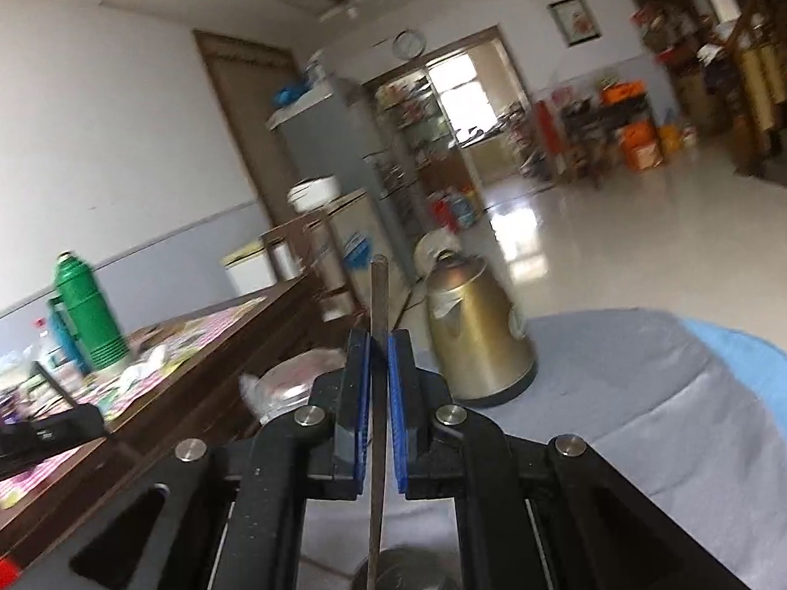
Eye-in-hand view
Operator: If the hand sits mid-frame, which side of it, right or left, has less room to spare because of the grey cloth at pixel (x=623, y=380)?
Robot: Right
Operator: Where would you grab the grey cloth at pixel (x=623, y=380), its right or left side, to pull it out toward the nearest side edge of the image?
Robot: Right
